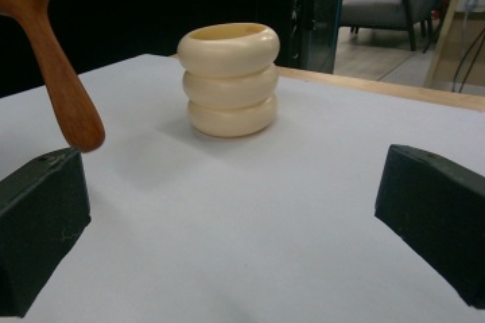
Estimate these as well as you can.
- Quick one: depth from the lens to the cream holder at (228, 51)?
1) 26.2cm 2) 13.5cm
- 1)
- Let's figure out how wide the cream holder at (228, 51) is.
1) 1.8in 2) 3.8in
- 2)
